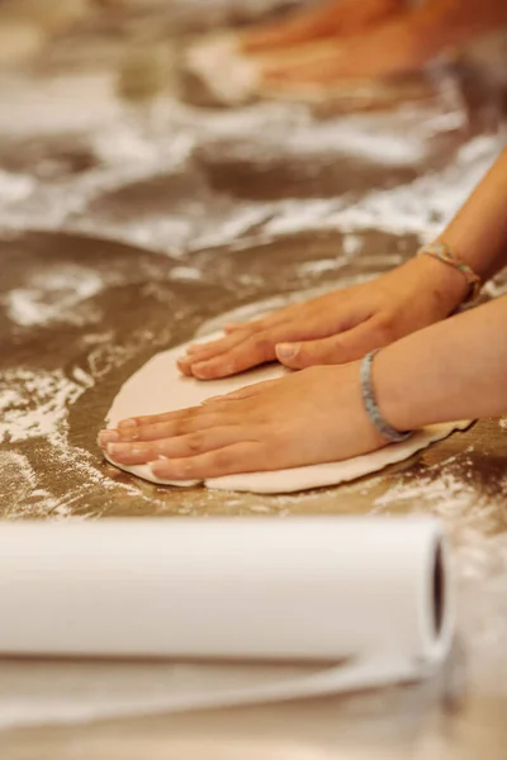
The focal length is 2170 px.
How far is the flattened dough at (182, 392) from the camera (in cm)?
132.5
